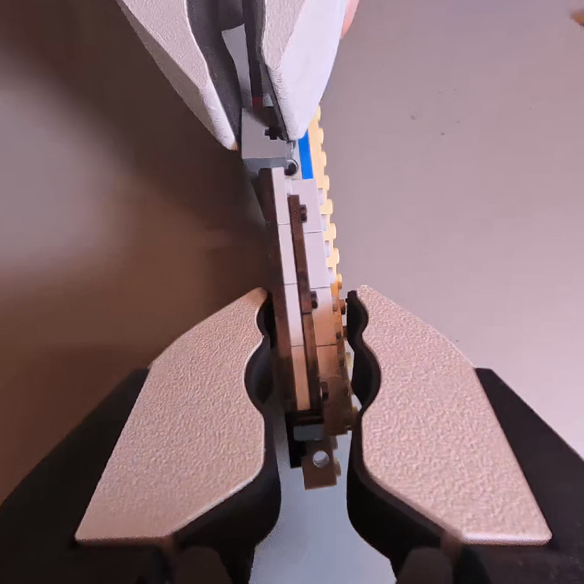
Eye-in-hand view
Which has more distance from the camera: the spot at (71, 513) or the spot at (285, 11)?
spot at (285, 11)
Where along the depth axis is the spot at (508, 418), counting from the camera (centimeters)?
7.9
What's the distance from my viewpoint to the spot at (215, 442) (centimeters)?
7.6
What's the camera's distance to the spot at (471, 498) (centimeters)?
6.5
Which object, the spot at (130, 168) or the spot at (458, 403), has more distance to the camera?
spot at (130, 168)
